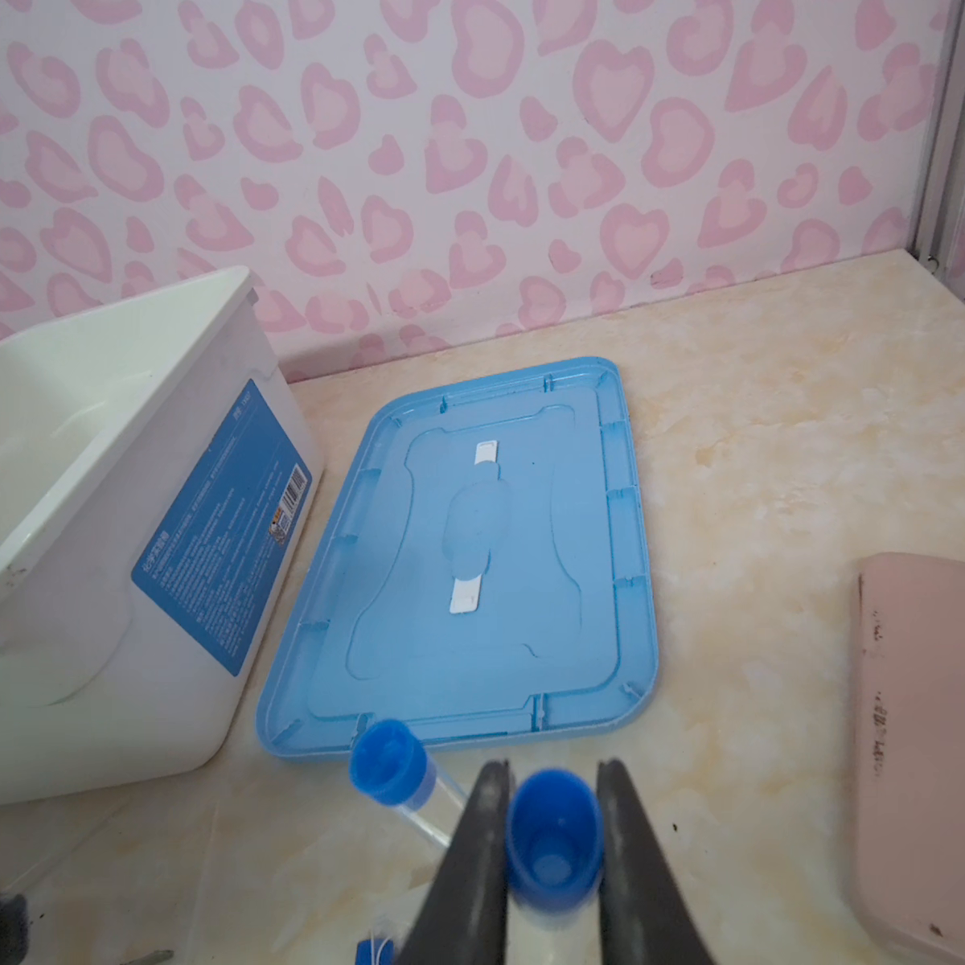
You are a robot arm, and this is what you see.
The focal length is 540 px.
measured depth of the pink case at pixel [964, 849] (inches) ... 7.7
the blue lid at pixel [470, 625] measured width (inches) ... 9.8
